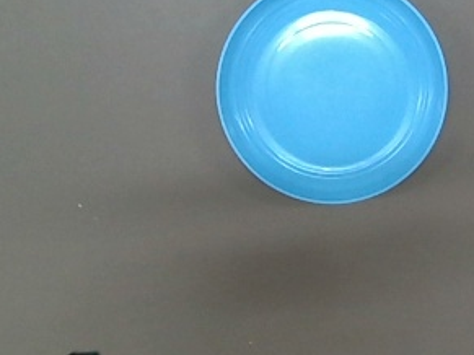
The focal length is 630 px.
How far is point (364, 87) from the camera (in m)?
0.56
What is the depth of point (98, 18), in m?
0.55
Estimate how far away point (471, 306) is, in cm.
59.6
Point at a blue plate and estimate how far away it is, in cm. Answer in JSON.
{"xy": [333, 88], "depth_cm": 55.8}
